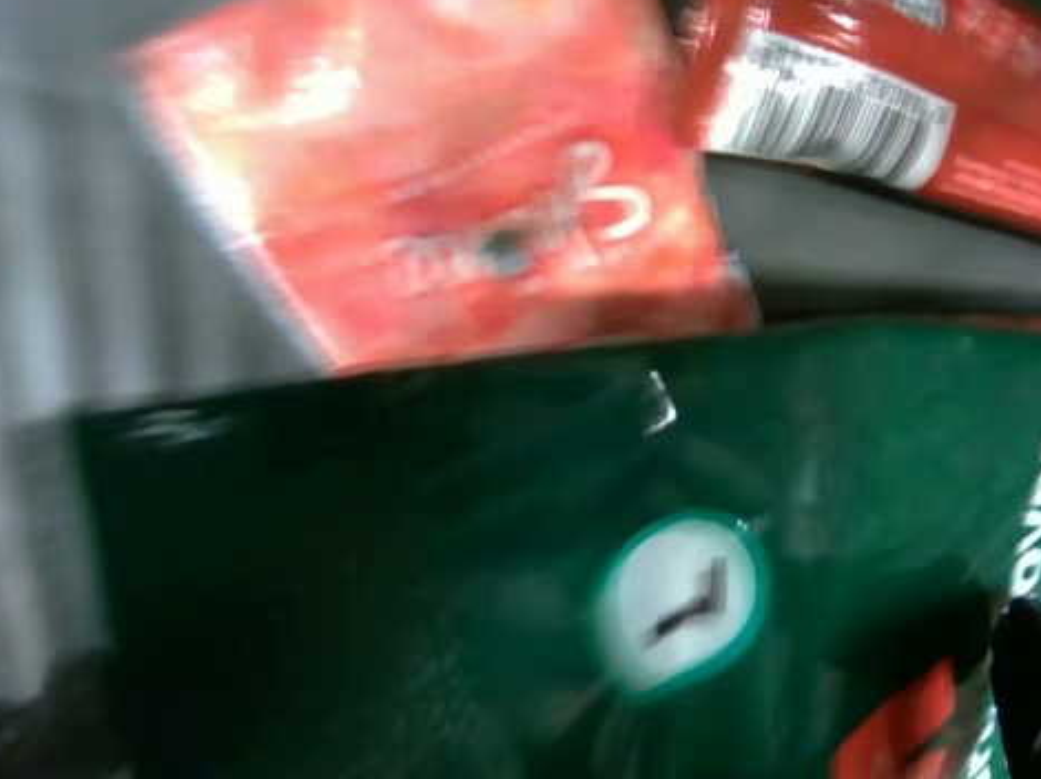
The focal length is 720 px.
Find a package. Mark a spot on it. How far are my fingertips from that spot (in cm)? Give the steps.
Where the fingertips would meet: at (616, 636), depth: about 9.5 cm
Package: at (437, 167), depth: about 7.9 cm
Ahead = object depth - fingertip depth = 7.9 - 9.5 = -1.6 cm
Right of the fingertips: about -2.0 cm
Down from the fingertips: about -5.8 cm
Straight-line distance = sqrt(ahead^2 + right^2 + down^2) = sqrt((-1.6)^2 + (-2.0)^2 + (-5.8)^2) = 6.3 cm
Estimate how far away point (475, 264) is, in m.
0.086
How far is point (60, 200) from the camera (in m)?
0.097
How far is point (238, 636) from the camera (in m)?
0.069
